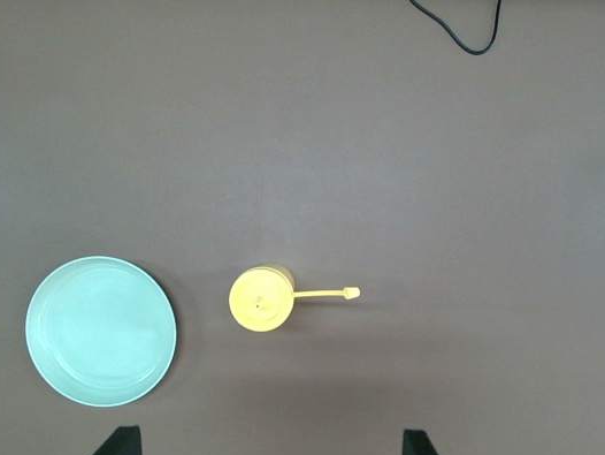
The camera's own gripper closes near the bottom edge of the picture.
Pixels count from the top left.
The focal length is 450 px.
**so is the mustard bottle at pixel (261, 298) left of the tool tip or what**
Yes.

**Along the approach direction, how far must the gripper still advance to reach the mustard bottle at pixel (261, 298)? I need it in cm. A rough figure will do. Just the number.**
27

